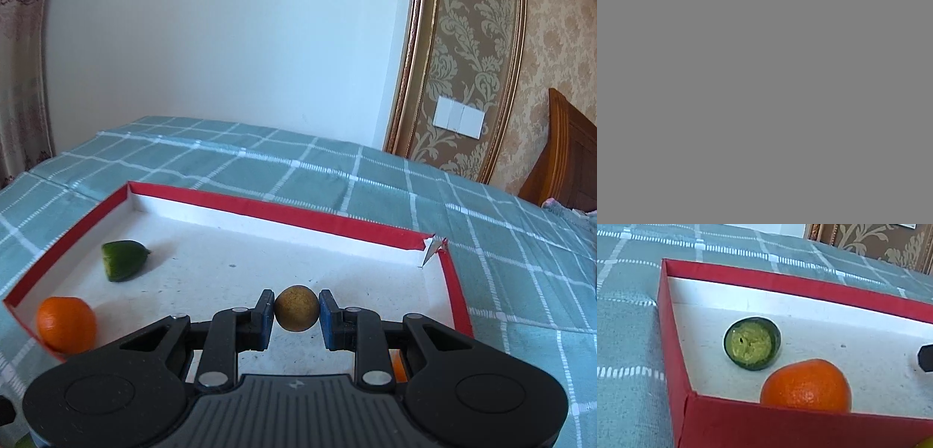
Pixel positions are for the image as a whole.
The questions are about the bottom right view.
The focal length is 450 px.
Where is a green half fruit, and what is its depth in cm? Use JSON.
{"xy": [752, 344], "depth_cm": 26.4}
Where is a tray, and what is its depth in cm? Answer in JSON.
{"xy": [831, 434], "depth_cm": 19.5}
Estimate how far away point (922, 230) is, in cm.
96.5
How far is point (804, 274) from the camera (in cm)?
50.4
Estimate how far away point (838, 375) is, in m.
0.20
